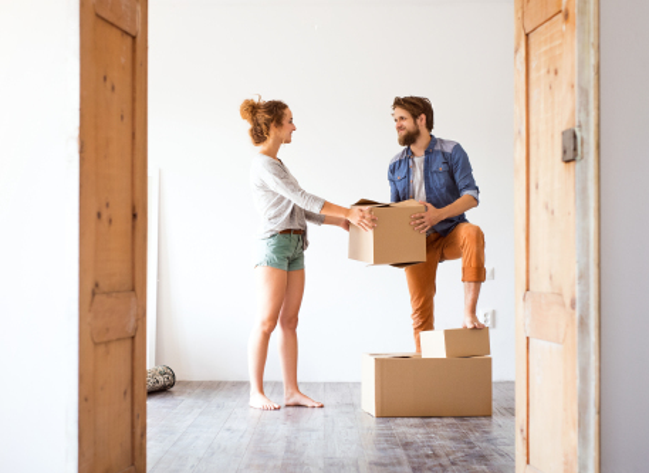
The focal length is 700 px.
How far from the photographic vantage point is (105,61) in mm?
1971

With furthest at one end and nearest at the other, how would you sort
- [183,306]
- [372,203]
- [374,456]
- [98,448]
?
[183,306] → [372,203] → [374,456] → [98,448]

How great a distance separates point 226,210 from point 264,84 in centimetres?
91

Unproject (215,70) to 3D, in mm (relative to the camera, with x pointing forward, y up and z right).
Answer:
(4878, 1150, -757)

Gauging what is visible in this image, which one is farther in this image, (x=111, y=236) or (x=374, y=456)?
(x=374, y=456)

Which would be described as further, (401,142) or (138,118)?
(401,142)

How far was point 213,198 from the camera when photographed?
190 inches

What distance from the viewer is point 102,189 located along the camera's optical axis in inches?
76.2

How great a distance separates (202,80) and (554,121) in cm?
340

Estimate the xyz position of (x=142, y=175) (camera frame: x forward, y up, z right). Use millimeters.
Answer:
(2161, 187, -558)

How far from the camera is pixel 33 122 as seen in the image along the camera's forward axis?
82.3 inches

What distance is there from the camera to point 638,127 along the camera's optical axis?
2037mm

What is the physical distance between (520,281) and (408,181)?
5.65 feet

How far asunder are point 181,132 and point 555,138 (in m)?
3.40

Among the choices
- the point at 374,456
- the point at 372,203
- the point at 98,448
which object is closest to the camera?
the point at 98,448

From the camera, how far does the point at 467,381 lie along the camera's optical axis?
3509 millimetres

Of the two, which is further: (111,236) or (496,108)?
(496,108)

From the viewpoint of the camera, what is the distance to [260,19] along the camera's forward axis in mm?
4863

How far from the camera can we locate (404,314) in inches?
187

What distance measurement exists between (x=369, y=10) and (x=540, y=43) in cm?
303

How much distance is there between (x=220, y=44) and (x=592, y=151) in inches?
142

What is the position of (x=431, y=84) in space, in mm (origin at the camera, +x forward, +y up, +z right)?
(4829, 1045, 734)

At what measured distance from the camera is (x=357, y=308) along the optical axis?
4767 millimetres
